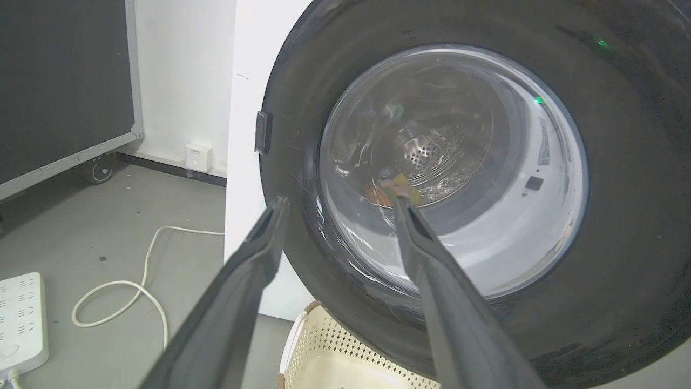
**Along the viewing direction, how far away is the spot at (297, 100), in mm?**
372 millimeters

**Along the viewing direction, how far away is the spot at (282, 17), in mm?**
345 millimeters

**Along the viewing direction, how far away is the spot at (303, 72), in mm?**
351 millimeters

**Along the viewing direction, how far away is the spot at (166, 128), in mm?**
1019 millimeters

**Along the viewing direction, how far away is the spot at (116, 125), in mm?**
903 millimeters

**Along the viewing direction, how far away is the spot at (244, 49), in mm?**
366 millimeters

